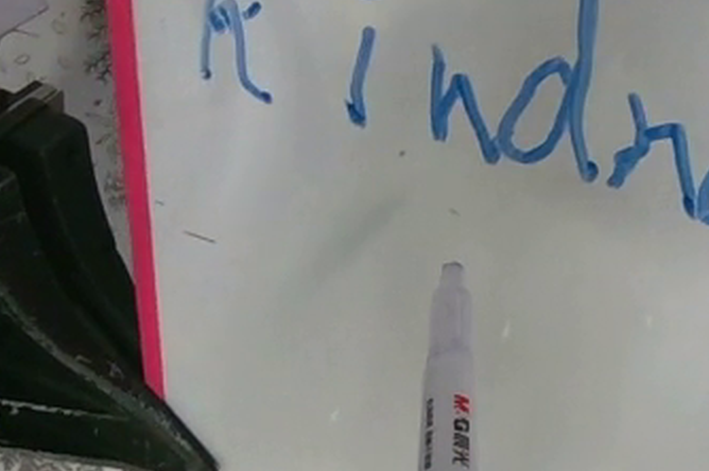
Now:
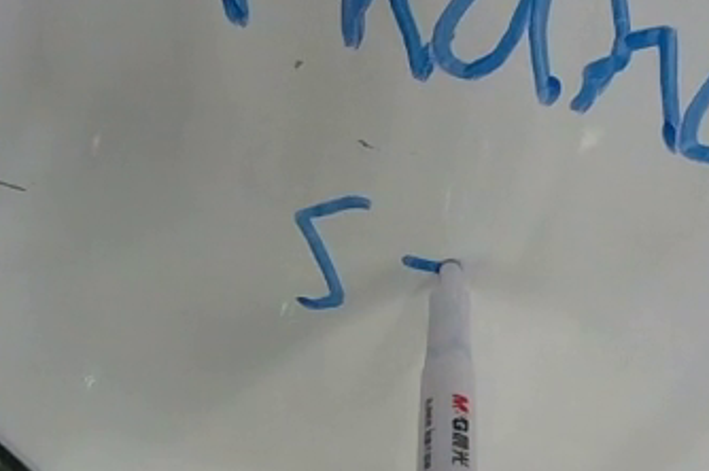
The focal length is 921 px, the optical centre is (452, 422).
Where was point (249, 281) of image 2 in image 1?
[371, 317]
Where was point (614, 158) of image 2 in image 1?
[646, 223]
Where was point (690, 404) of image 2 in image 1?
out of view
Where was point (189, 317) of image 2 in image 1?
[328, 345]
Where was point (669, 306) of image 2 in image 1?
[706, 348]
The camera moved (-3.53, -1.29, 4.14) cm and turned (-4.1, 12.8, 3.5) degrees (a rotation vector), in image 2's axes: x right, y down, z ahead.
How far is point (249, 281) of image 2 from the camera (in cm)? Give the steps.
In image 1: (371, 317)
Lens distortion: small
Without the rotation = (371, 317) rotated by (4.1, -12.8, -3.5) degrees = (145, 255)
Parallax in x = 145 - 249 = -104 px
Pixels from centre = 145 - 452 = -307 px
Depth = (focal length * move right - pixels from centre * move ahead) / parallax = (921 * (-3.53) - (-307) * 4.14) / (-104) = (-3251.13 - (-1270.98)) / (-104) = -1980.15 / (-104) = 19.0 cm
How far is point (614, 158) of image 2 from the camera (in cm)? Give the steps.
In image 1: (646, 223)
Lens distortion: small
Without the rotation = (646, 223) rotated by (4.1, -12.8, -3.5) degrees = (425, 152)
Parallax in x = 425 - 614 = -189 px
Pixels from centre = 425 - 452 = -27 px
Depth = (focal length * move right - pixels from centre * move ahead) / parallax = (921 * (-3.53) - (-27) * 4.14) / (-189) = (-3251.13 - (-111.78)) / (-189) = -3139.35 / (-189) = 16.6 cm
